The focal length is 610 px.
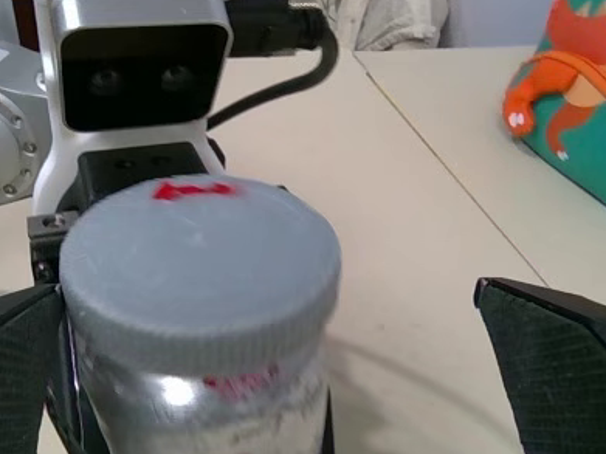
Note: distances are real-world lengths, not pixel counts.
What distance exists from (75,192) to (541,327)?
5.03 inches

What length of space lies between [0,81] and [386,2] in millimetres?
928

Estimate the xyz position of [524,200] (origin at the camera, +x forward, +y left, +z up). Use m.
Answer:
(0.465, -0.159, 0.019)

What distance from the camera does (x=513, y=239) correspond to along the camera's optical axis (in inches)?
16.81

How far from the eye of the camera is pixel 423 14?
99.5 cm

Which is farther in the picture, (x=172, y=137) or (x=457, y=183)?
(x=457, y=183)

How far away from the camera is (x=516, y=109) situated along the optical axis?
1.654 feet

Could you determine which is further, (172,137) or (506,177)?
(506,177)

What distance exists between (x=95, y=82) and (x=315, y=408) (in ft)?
0.324

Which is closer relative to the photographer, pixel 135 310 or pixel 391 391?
pixel 135 310

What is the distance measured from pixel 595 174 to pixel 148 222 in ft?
1.405

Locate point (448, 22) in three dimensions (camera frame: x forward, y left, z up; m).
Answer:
(1.093, -0.246, 0.352)

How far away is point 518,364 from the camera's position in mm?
95

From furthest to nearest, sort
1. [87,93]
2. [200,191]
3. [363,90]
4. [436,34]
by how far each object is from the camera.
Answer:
[436,34] → [363,90] → [87,93] → [200,191]

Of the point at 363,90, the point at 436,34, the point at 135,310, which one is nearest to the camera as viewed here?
the point at 135,310

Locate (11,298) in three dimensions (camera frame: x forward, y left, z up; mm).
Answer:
(85, 43, -10)

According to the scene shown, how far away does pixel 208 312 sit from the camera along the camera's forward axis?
0.284 feet

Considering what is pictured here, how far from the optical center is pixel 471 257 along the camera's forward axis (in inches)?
15.99

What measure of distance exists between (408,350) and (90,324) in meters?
0.266

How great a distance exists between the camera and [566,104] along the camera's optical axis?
0.476 metres

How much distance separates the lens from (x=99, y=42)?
138 mm

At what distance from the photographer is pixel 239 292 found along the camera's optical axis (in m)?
0.091
